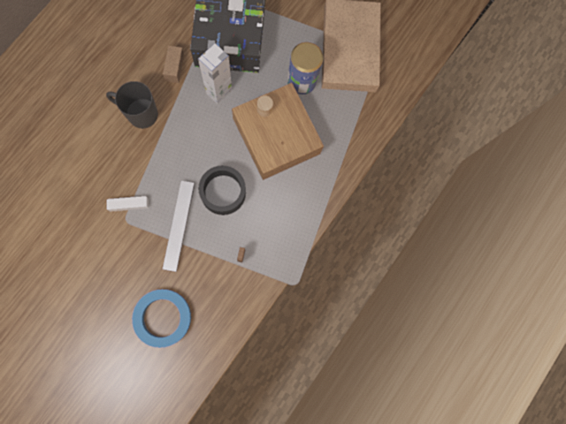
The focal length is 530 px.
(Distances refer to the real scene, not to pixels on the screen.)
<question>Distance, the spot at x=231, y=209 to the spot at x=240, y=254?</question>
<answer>96 millimetres</answer>
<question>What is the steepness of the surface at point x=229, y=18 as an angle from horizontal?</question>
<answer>0 degrees</answer>
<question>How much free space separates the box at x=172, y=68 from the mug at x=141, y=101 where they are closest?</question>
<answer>56 millimetres</answer>
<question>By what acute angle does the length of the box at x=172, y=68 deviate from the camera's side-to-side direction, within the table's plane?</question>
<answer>82 degrees</answer>
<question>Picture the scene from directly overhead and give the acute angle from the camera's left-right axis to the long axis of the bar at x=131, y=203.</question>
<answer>5 degrees</answer>
